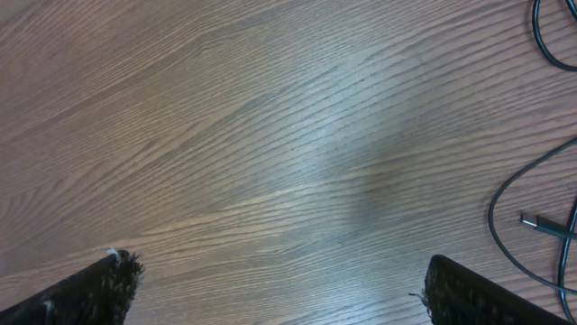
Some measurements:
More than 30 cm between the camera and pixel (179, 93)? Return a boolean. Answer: True
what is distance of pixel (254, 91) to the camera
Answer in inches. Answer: 14.3 in.
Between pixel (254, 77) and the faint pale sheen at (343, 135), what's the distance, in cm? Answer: 13.0 cm.
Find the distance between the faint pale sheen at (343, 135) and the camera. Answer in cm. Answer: 34.4 cm.
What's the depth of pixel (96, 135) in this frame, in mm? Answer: 429 mm.
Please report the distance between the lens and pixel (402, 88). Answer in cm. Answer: 32.3 cm.
